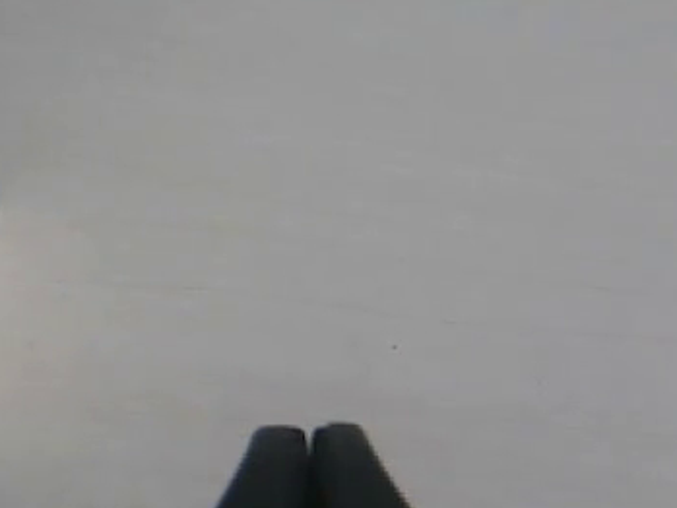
The camera's distance to the point at (439,227) comes out to 30.4 centimetres.
The z-distance from the camera to the point at (229,222) is 30.1 centimetres.
Between the point at (138,99) and the point at (229,222), the distance is 4.9 centimetres.
Relative to the camera, the point at (326,192) sits at a depth of 30.3 centimetres.
Measured from the camera, the point at (361,410) is 30.3 centimetres away.
Measured from the camera, the point at (138,99) is 30.1 centimetres away.
The camera sees the point at (386,99) at a depth of 30.3 centimetres.
